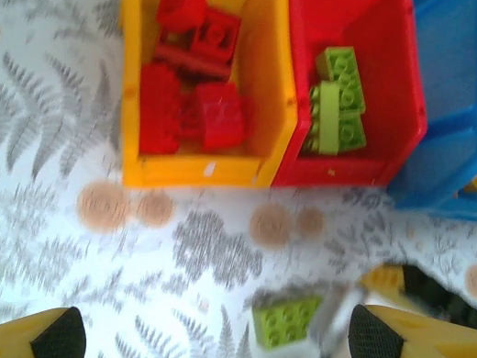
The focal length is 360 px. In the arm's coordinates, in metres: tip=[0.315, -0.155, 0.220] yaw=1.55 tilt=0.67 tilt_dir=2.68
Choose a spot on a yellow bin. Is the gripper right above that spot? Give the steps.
Yellow bin: at (275, 82)
Going straight down, the gripper lands at: (133, 271)
Error right in the picture ≈ 0.094 m
Error up in the picture ≈ 0.138 m
Picture right, in the arm's axes = (cos(yaw), sin(yaw)) = (cos(1.55), sin(1.55)) = (0.021, 1.000)
Picture up, in the arm's axes = (-sin(yaw), cos(yaw)) = (-1.000, 0.021)
Move = error right × picture right + error up × picture up = 0.094 × (0.021, 1.000) + 0.138 × (-1.000, 0.021) = (-0.136, 0.097) m
New position = tip + move = (0.315, -0.155) + (-0.136, 0.097) = (0.179, -0.058) m
Distance to move = √((-0.136)² + 0.097²) = 0.167 m
Lined up (within 0.02 m)? 0.167 ≥ 0.02, so no
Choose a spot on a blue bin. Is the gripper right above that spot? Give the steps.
Blue bin: at (454, 63)
Going straight down, the gripper lands at: (133, 271)
Error right in the picture ≈ 0.258 m
Error up in the picture ≈ 0.168 m
Picture right, in the arm's axes = (cos(yaw), sin(yaw)) = (cos(1.55), sin(1.55)) = (0.021, 1.000)
Picture up, in the arm's axes = (-sin(yaw), cos(yaw)) = (-1.000, 0.021)
Move = error right × picture right + error up × picture up = 0.258 × (0.021, 1.000) + 0.168 × (-1.000, 0.021) = (-0.163, 0.262) m
New position = tip + move = (0.315, -0.155) + (-0.163, 0.262) = (0.152, 0.107) m
Distance to move = √((-0.163)² + 0.262²) = 0.309 m
Lined up (within 0.02 m)? 0.309 ≥ 0.02, so no
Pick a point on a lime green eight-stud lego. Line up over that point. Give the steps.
Lime green eight-stud lego: at (284, 320)
Going straight down, the gripper lands at: (133, 271)
Error right in the picture ≈ 0.123 m
Error up in the picture ≈ -0.044 m
Picture right, in the arm's axes = (cos(yaw), sin(yaw)) = (cos(1.55), sin(1.55)) = (0.021, 1.000)
Picture up, in the arm's axes = (-sin(yaw), cos(yaw)) = (-1.000, 0.021)
Move = error right × picture right + error up × picture up = 0.123 × (0.021, 1.000) + (-0.044) × (-1.000, 0.021) = (0.047, 0.122) m
New position = tip + move = (0.315, -0.155) + (0.047, 0.122) = (0.362, -0.033) m
Distance to move = √(0.047² + 0.122²) = 0.131 m
Lined up before moving (within 0.02 m)? 0.131 ≥ 0.02, so no
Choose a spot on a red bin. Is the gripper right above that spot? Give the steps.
Red bin: at (390, 63)
Going straight down, the gripper lands at: (133, 271)
Error right in the picture ≈ 0.215 m
Error up in the picture ≈ 0.176 m
Picture right, in the arm's axes = (cos(yaw), sin(yaw)) = (cos(1.55), sin(1.55)) = (0.021, 1.000)
Picture up, in the arm's axes = (-sin(yaw), cos(yaw)) = (-1.000, 0.021)
Move = error right × picture right + error up × picture up = 0.215 × (0.021, 1.000) + 0.176 × (-1.000, 0.021) = (-0.171, 0.219) m
New position = tip + move = (0.315, -0.155) + (-0.171, 0.219) = (0.144, 0.064) m
Distance to move = √((-0.171)² + 0.219²) = 0.278 m
Lined up (within 0.02 m)? 0.278 ≥ 0.02, so no
